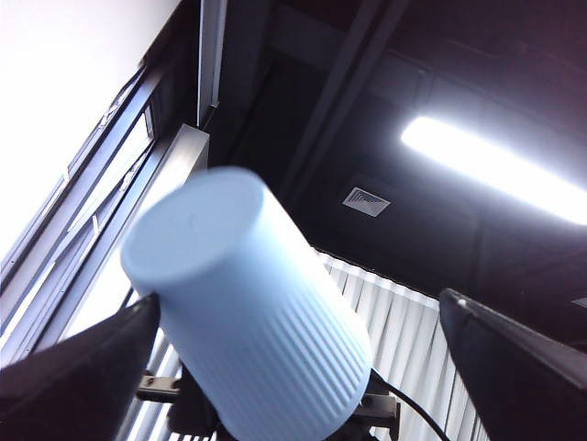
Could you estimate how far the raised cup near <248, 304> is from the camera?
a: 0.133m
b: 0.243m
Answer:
a
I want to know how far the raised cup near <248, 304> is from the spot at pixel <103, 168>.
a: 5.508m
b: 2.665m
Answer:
b
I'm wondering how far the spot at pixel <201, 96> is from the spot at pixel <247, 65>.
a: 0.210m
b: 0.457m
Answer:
b
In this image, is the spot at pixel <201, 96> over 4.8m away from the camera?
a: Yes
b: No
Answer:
b
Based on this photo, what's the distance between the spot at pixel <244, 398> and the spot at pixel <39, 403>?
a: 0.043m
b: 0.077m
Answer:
b
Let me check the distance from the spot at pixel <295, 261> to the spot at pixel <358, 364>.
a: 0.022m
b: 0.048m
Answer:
b
